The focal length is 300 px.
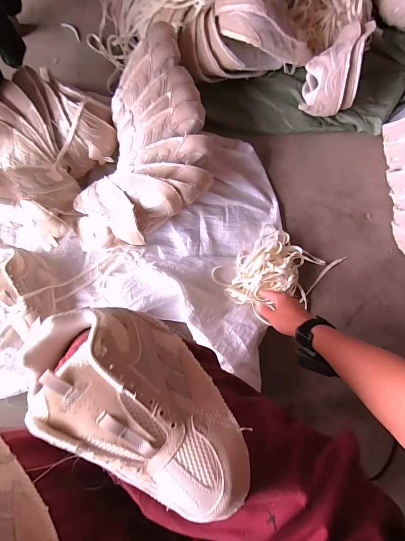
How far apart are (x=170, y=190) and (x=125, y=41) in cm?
44.5

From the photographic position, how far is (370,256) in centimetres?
83.1

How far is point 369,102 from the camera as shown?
0.838 m

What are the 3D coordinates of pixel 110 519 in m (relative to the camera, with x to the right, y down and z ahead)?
(-0.102, 0.277, 0.338)

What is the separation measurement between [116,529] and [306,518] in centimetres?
20.5

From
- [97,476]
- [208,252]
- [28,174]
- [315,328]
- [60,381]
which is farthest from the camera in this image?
[208,252]

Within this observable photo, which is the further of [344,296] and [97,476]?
[344,296]

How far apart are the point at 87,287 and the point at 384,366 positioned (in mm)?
644

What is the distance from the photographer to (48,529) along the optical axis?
0.988 feet

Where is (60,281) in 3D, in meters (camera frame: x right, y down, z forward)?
(-0.342, 0.027, 0.731)

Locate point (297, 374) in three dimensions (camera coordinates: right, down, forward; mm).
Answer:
(240, 262, 765)

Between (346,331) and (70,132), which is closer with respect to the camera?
(70,132)

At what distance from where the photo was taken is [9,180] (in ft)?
1.989

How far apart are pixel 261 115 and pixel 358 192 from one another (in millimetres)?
339

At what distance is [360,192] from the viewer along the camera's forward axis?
0.833 meters

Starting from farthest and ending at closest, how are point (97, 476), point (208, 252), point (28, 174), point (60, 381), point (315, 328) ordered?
point (208, 252), point (28, 174), point (315, 328), point (97, 476), point (60, 381)

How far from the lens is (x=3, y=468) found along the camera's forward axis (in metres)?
0.308

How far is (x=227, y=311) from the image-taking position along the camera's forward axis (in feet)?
2.414

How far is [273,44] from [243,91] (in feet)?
0.452

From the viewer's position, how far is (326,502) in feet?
0.978

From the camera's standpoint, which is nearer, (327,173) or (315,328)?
(315,328)

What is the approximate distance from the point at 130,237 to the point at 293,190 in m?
0.475

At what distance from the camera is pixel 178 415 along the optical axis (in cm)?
27.6
